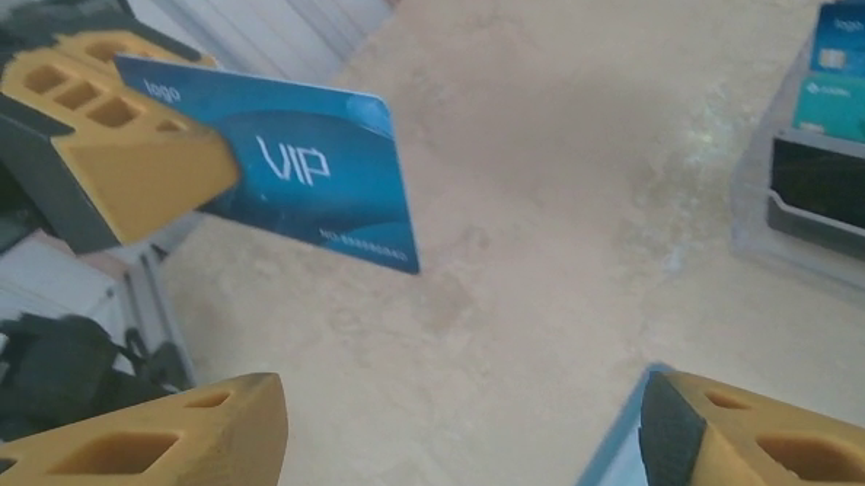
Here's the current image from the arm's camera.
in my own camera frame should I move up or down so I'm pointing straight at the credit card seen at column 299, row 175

up

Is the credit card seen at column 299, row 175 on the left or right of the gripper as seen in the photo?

left

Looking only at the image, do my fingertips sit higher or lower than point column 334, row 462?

higher

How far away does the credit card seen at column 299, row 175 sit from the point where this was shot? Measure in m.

0.15

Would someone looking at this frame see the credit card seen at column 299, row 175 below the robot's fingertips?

no

